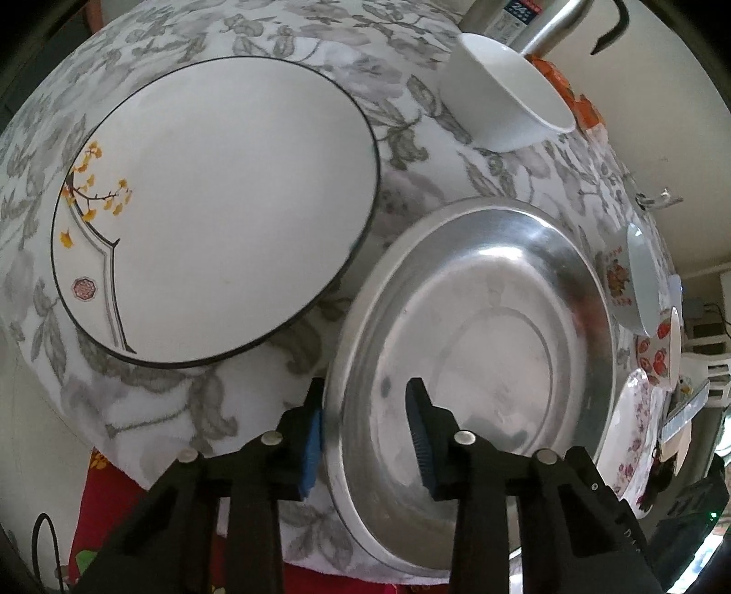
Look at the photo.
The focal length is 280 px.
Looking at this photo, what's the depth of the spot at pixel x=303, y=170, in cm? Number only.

13.1

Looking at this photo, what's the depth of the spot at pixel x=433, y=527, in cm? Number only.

13.0

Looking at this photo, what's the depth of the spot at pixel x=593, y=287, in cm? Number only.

16.1

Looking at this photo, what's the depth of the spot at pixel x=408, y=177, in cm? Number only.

15.7

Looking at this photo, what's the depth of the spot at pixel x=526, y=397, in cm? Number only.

16.7

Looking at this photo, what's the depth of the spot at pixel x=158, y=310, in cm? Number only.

10.8

